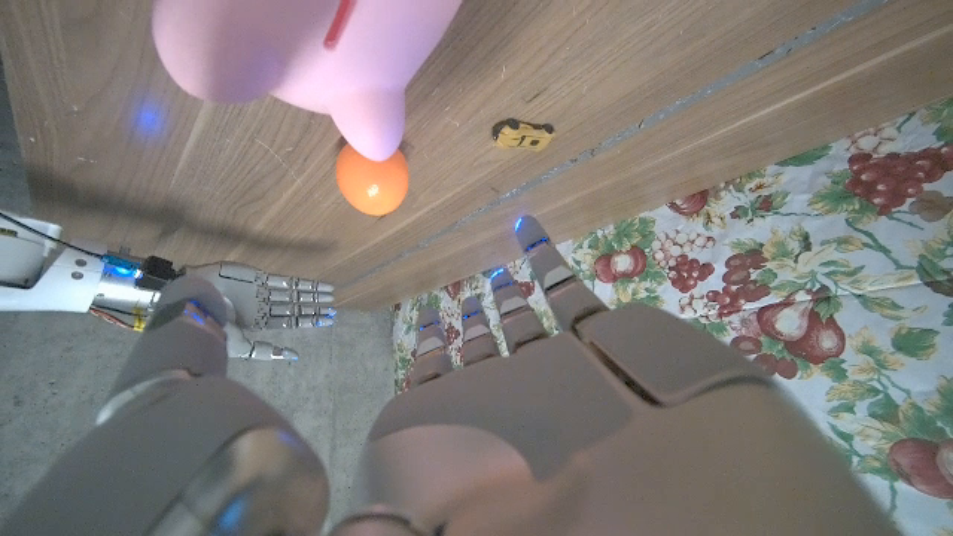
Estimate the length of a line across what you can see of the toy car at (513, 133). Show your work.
Physical span ≈ 6.8 cm
Edges: (491, 131), (552, 137)
Apparent span = sqrt((552 - 491)^2 + (137 - 131)^2) = 61 px
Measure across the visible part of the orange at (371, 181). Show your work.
Physical span ≈ 6.9 cm
Edges: (337, 176), (406, 186)
Apparent span = sqrt((406 - 337)^2 + (186 - 176)^2) = 70 px
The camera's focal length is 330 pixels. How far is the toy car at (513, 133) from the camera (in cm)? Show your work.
Distance from the camera = focal length * physical span / apparent span = 330 * 6.8 / 61 = 36.8 cm
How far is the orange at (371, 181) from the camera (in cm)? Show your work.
Distance from the camera = focal length * physical span / apparent span = 330 * 6.9 / 70 = 32.5 cm
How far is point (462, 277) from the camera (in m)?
0.890
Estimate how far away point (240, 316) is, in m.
0.458
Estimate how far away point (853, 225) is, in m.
0.437
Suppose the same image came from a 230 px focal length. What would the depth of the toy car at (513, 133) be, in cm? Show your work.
Distance from the camera = focal length * physical span / apparent span = 230 * 6.8 / 61 = 25.6 cm
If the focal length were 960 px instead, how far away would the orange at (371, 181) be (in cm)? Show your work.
Distance from the camera = focal length * physical span / apparent span = 960 * 6.9 / 70 = 94.6 cm
